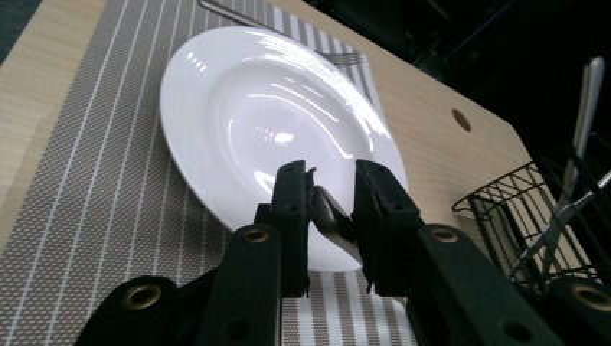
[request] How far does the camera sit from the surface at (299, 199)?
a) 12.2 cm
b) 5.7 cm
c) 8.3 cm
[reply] c)
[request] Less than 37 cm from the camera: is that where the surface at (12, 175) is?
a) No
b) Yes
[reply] b)
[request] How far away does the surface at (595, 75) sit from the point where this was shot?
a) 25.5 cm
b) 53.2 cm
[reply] a)
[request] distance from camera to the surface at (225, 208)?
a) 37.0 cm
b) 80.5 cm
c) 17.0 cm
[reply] c)
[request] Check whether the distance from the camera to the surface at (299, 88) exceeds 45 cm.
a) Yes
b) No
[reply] b)
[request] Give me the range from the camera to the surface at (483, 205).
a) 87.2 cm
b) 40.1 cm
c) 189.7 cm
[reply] b)
